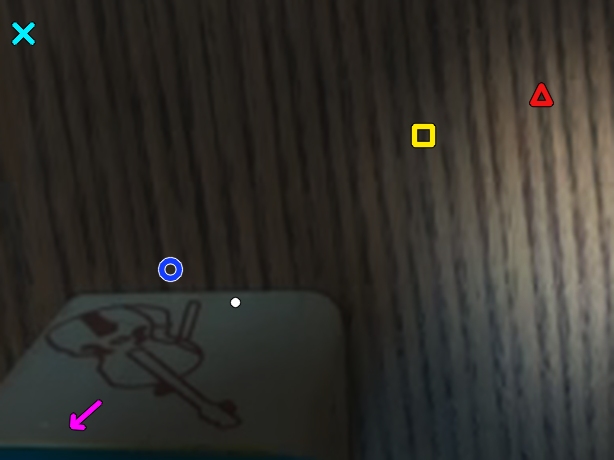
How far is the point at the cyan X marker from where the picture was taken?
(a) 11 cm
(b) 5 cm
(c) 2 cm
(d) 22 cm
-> a
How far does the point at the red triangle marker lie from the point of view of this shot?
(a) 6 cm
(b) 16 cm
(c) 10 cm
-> c
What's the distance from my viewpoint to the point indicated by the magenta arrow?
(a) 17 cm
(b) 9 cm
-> b
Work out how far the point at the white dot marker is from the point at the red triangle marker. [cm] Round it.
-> 4 cm
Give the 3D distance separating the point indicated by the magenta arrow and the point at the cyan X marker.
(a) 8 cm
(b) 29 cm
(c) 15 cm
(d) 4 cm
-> d
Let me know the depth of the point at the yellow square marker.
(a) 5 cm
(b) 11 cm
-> b
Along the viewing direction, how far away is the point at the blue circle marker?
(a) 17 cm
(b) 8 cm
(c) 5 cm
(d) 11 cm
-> d
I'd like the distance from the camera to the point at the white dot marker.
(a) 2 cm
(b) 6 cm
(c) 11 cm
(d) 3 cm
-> c
